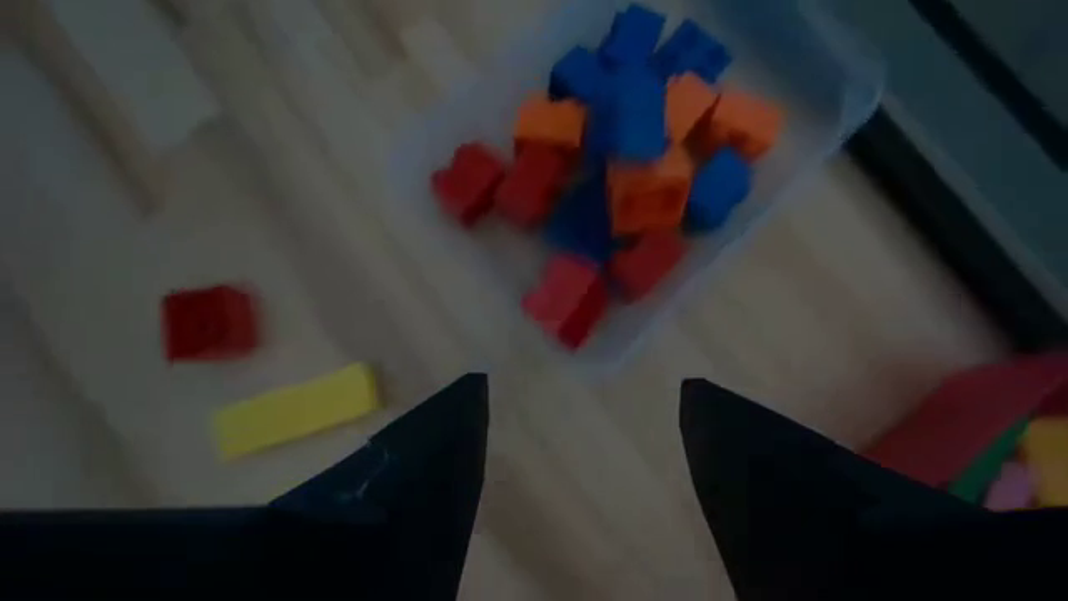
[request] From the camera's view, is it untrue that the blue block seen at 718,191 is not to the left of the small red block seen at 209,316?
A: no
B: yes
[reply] A
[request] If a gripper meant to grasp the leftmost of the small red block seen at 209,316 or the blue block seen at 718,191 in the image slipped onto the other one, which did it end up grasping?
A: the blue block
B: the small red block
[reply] A
